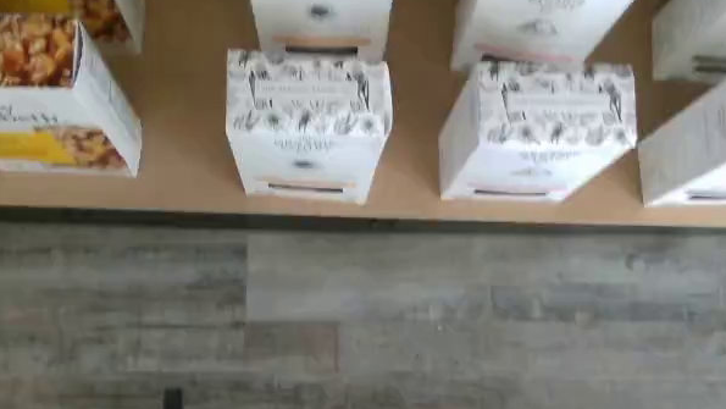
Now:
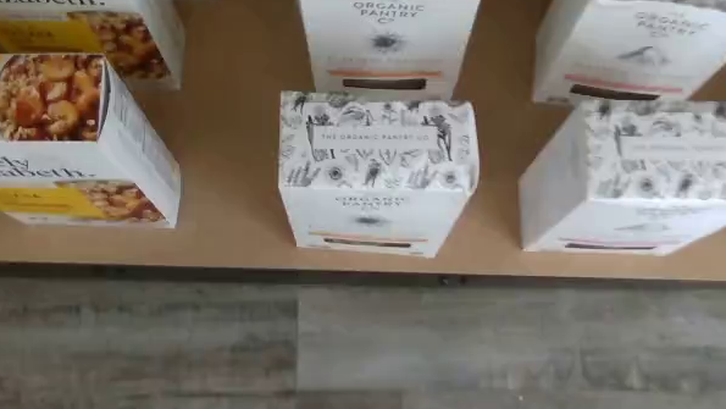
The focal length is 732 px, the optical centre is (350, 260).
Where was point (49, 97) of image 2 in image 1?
[31, 50]
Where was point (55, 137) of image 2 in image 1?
[36, 84]
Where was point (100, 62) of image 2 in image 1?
[74, 22]
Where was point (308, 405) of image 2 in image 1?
[255, 335]
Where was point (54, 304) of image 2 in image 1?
[26, 246]
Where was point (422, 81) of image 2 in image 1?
[354, 48]
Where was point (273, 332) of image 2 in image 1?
[225, 272]
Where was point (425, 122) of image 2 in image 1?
[348, 78]
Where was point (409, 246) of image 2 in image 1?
[341, 191]
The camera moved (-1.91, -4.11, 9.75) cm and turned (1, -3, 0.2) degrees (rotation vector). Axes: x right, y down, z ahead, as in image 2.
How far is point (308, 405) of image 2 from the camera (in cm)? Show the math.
Same point in image 1: (255, 335)
Lens distortion: small
Without the rotation = (255, 335) rotated by (-1, 3, -0.2) degrees = (294, 348)
Parallax in y = 348 − 405 = -57 px
Pixels from centre = 348 − 260 = 88 px
Depth = (focal length × move down − pixels from centre × move ahead) / parallax = (732 × (-4.11) − 88 × 9.75) / (-57) = (-3008.52 − 858) / (-57) = -3866.52 / (-57) = 67.8 cm
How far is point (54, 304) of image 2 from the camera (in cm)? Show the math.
Same point in image 1: (26, 246)
Lens distortion: small
Without the rotation = (26, 246) rotated by (-1, 3, -0.2) degrees = (71, 260)
Parallax in y = 260 − 304 = -44 px
Pixels from centre = 260 − 260 = 0 px
Depth = (focal length × move down − pixels from centre × move ahead) / parallax = (732 × (-4.11) − 0 × 9.75) / (-44) = (-3008.52 − 0) / (-44) = -3008.52 / (-44) = 68.4 cm
